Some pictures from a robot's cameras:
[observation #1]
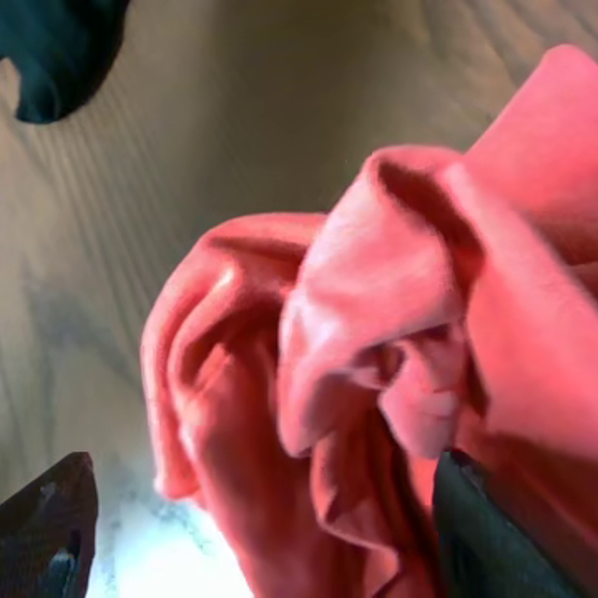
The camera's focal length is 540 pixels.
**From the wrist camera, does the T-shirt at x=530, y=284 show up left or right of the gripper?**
right

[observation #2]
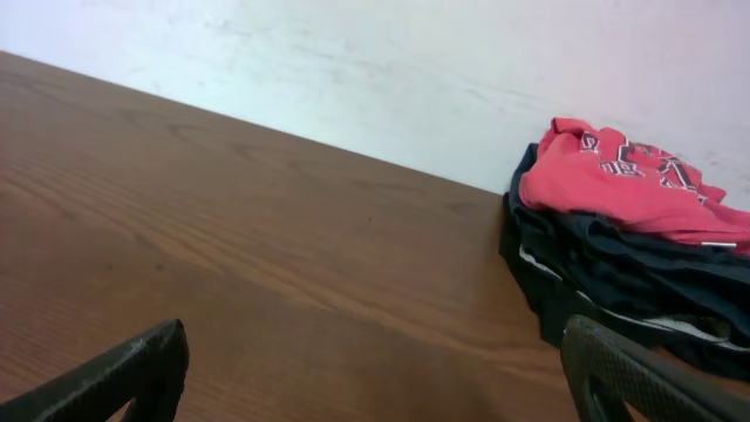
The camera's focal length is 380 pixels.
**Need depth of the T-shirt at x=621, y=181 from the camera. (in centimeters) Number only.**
37.7

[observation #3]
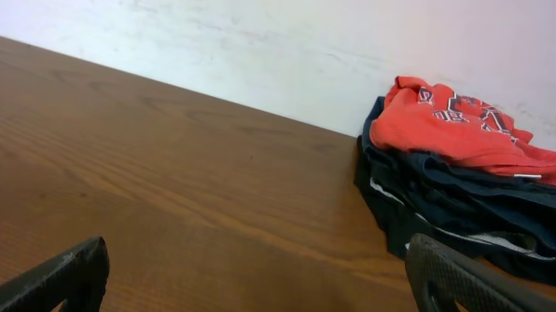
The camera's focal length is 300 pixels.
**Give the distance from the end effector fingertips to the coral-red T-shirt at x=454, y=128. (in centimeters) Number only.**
38.3

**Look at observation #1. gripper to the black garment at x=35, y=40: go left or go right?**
left

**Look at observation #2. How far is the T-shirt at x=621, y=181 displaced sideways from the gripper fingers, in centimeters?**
right 24.8

